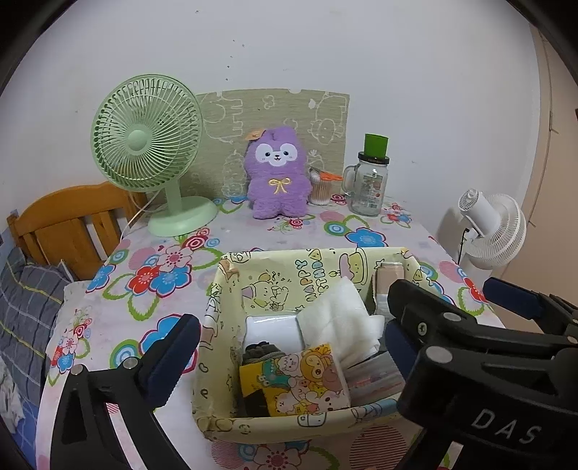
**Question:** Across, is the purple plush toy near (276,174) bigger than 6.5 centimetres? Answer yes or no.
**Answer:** yes

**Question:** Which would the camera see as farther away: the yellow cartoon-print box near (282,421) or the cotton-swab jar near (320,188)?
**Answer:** the cotton-swab jar

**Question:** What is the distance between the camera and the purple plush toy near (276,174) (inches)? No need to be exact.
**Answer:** about 17 inches

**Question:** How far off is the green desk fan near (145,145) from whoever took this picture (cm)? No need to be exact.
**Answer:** about 26 centimetres

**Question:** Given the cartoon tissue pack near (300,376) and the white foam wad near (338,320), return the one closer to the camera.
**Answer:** the cartoon tissue pack

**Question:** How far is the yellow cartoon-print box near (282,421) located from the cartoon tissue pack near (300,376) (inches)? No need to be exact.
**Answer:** about 2 inches

